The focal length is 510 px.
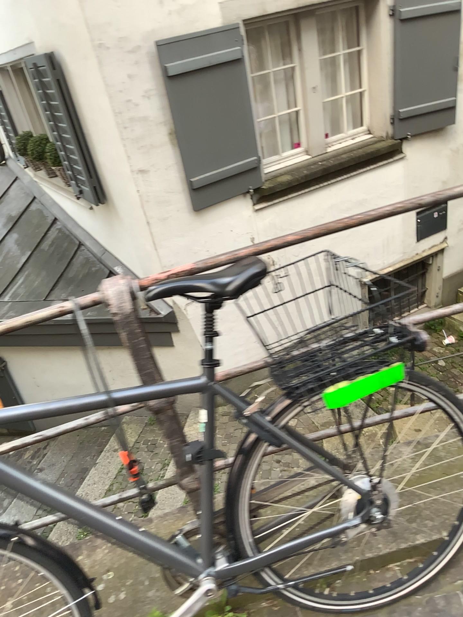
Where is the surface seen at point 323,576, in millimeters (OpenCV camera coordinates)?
(262, 778, 1485)

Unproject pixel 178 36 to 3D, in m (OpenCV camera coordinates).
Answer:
(-0.37, -1.84, 3.50)

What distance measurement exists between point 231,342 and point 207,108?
198cm

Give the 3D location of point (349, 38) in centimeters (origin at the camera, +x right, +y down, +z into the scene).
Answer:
(101, -232, 445)

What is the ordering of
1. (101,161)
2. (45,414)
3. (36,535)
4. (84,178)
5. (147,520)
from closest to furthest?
1. (45,414)
2. (36,535)
3. (147,520)
4. (101,161)
5. (84,178)

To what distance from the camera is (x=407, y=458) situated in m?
1.78

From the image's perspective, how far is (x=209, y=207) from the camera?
4086 millimetres

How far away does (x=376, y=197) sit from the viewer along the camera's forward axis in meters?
4.61

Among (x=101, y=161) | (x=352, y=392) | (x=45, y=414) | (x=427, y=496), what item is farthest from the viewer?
(x=101, y=161)

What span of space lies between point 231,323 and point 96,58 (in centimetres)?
238

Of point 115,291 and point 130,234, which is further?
point 130,234

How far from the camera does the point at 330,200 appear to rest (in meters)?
4.61

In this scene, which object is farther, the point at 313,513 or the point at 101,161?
the point at 101,161

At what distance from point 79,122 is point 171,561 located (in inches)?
151

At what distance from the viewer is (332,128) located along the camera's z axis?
15.6 feet

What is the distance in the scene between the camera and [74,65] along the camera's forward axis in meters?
3.76

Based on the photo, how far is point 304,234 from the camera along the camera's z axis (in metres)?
1.13

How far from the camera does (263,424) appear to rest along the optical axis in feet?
3.95

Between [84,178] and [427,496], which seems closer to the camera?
[427,496]

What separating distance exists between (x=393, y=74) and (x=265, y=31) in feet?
3.85

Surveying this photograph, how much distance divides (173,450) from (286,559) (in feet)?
1.79

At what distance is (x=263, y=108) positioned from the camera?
4.33 m

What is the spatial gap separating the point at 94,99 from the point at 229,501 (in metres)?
3.30
